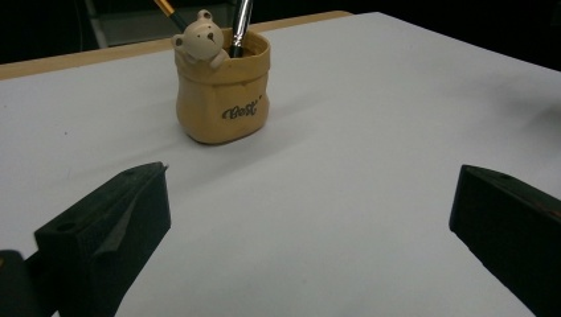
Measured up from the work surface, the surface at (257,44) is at 7.0cm.
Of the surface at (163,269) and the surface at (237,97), the surface at (237,97) is higher.
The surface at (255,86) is 5.0cm above the work surface.
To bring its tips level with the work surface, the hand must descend 8.4cm.
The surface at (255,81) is 5.4cm above the work surface.
